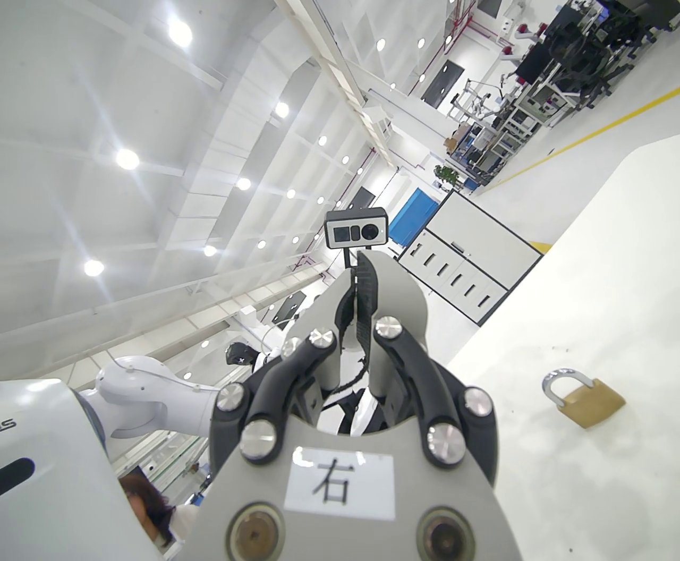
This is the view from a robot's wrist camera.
<question>Please report the distance between the lens and the brass padlock located at (585, 400). No need to be exact.</question>
<answer>21 centimetres</answer>
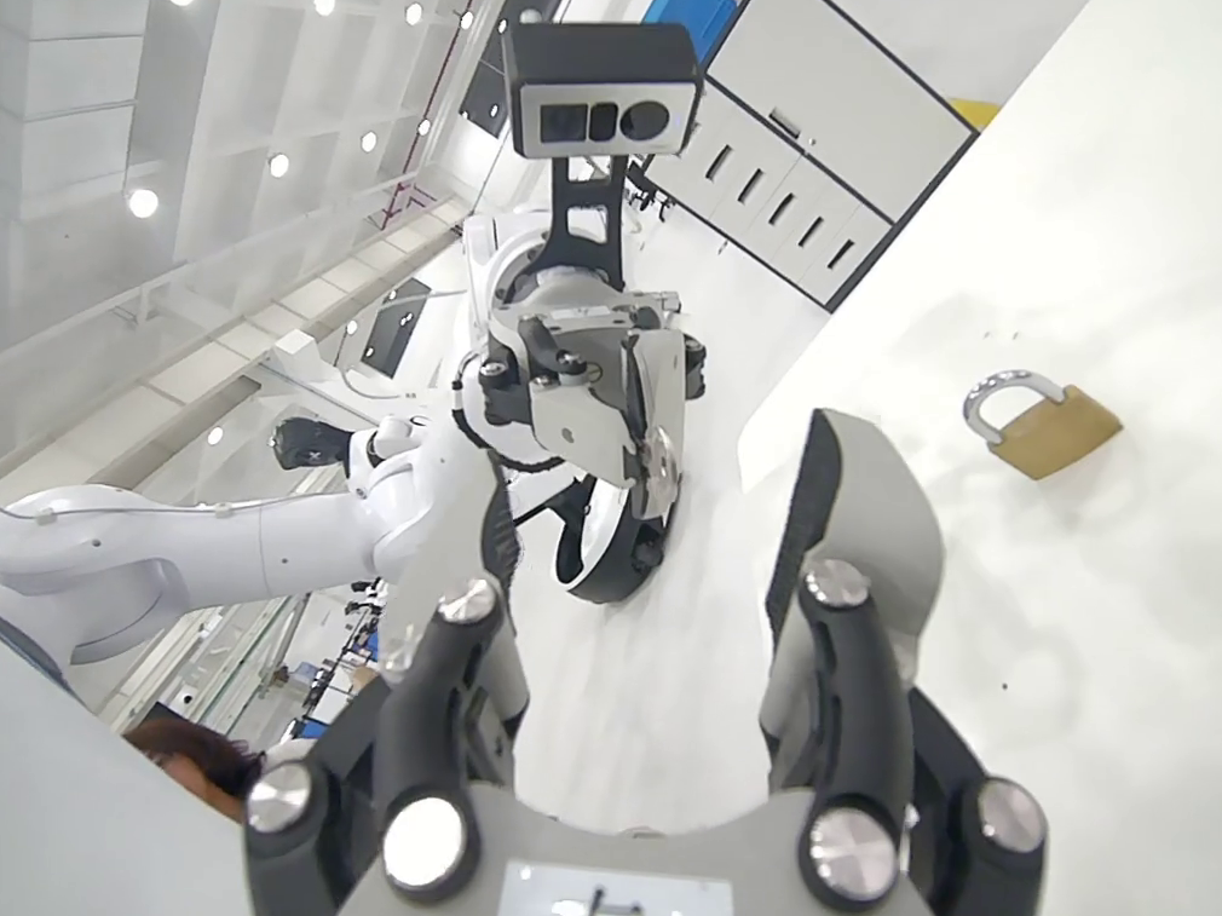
<question>Please report the distance between the lens and the brass padlock located at (1045, 428). No need to be exact.</question>
<answer>25 centimetres</answer>
